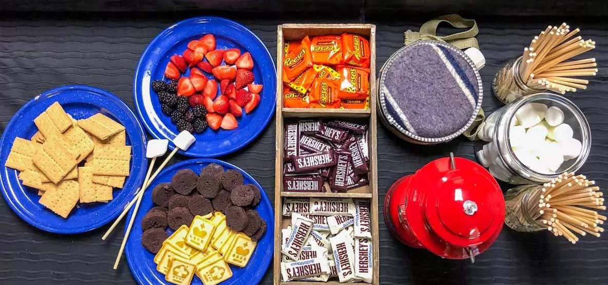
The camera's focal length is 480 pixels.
How far into the scene is the jar filled with marshmallows at (534, 139), counting from the camera? [mm] 791 mm
I want to know how far the blue enamel plate at (178, 46) is from the camera. [mm] 915 mm
Depth of the blue plate with berries at (206, 85) from the viewer? [mm] 894 mm
